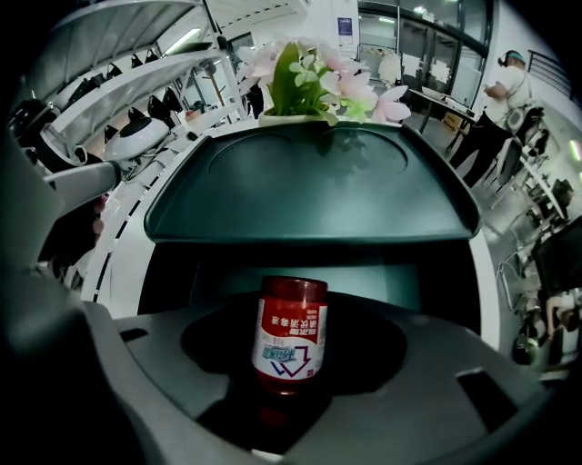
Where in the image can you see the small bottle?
(291, 341)

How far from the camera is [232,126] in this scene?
1.054 feet

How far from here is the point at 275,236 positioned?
0.218ft

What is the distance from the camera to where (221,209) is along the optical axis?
0.261ft

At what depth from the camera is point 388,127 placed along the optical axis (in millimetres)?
119

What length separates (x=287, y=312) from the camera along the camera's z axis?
0.07m

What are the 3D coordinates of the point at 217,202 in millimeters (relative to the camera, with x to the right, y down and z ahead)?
(-50, -18, 83)

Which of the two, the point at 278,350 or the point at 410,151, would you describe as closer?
the point at 278,350

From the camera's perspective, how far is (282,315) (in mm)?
65

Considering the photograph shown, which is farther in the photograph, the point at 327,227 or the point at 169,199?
the point at 169,199

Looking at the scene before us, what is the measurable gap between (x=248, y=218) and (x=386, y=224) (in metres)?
0.07

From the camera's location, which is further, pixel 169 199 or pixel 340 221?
pixel 169 199

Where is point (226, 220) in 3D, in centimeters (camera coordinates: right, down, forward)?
(-3.8, -0.5, 7.5)

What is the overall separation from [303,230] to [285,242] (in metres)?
0.01

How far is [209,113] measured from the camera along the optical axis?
61.3cm

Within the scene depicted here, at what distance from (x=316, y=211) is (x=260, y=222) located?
0.098ft

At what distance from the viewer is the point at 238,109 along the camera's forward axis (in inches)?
32.60

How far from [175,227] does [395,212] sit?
0.456ft
